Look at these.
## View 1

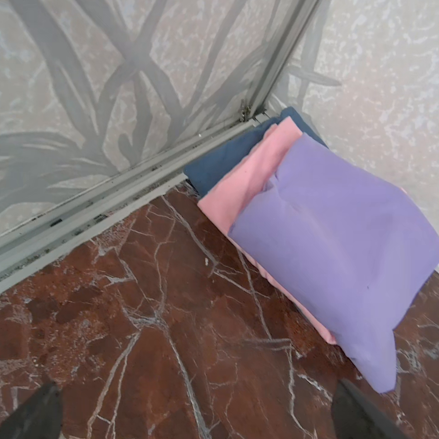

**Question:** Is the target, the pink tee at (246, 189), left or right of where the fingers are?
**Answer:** right

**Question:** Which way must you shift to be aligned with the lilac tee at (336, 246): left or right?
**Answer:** right

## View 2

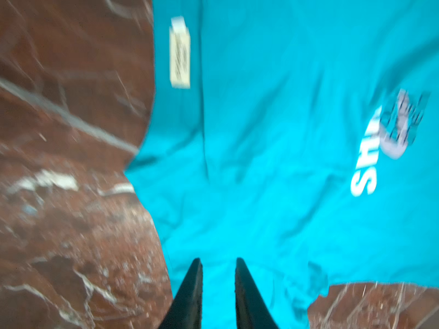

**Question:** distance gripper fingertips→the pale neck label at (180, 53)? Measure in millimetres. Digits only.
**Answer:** 156

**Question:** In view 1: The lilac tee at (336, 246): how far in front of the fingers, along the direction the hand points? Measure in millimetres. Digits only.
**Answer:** 201

